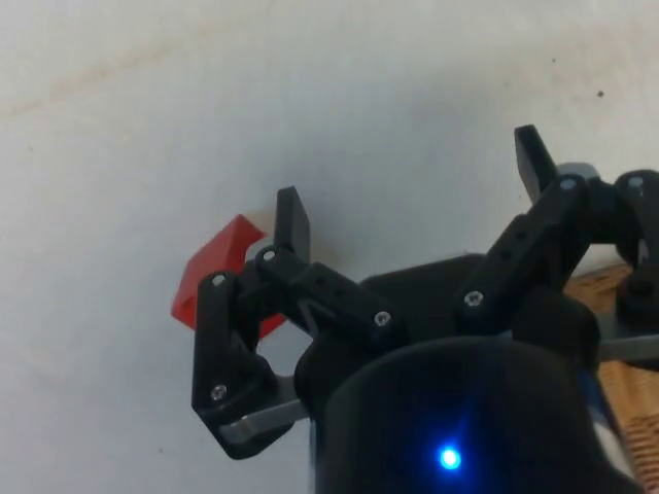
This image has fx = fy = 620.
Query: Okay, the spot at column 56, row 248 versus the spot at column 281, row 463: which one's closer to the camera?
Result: The spot at column 56, row 248 is nearer.
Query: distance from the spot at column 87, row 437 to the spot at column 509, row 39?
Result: I'd say 16.4 inches.
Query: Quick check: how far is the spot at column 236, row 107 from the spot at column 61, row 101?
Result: About 3.5 inches.
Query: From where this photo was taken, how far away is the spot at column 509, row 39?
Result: Looks like 11.6 inches.
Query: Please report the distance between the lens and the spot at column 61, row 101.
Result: Depth: 12.7 inches.
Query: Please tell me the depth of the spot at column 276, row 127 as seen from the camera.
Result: 12.8 inches, roughly.
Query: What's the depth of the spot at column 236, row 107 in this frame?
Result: 12.6 inches.
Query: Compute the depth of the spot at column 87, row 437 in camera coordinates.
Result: 19.4 inches, roughly.
